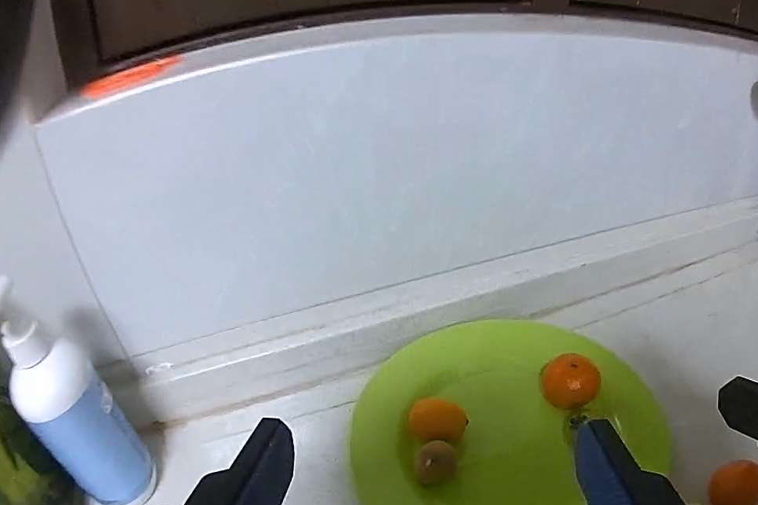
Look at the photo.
Regarding the picture, is the brown kiwi down or up from the tangerine?
Down
From the viewpoint of the camera, is the blue-and-white pump bottle to the right or left of the tangerine?
Left
The tangerine is fixed. To meet it, should the blue-and-white pump bottle go farther from the camera or closer to the camera? Reply with one of those two words.
Farther
Does the tangerine have a width below 6.7 centimeters?
Yes
Which way must the tangerine move to reach the brown kiwi, left or right?
Left
